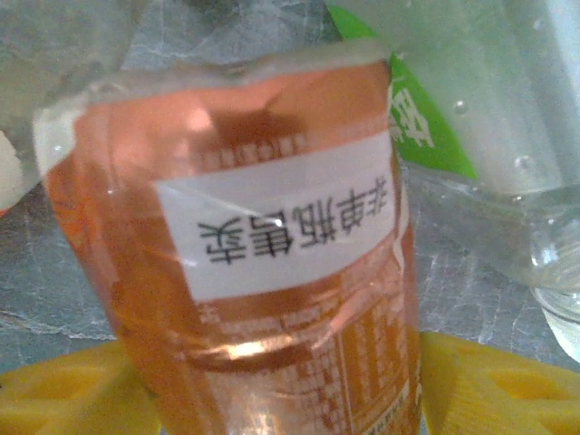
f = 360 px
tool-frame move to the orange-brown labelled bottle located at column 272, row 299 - 4 mm left, 36 mm up, 25 mm back
